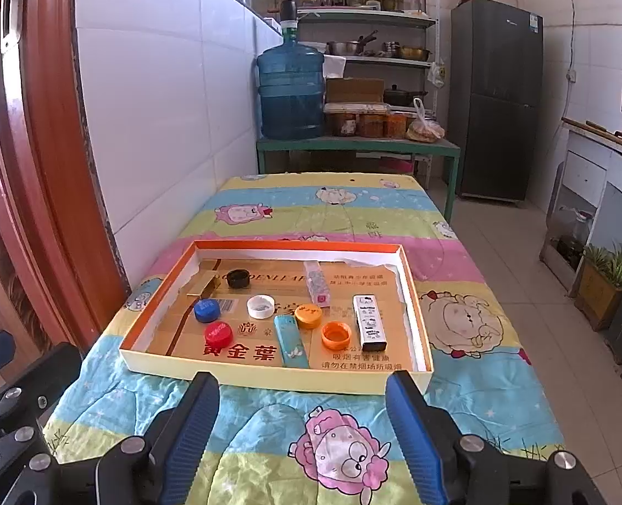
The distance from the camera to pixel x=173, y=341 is 339 mm.
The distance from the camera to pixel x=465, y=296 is 407 mm.
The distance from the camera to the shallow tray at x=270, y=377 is 277 mm.
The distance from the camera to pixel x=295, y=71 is 1183 mm.
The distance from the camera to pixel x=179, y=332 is 352 mm.
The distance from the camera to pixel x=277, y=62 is 1156 mm.
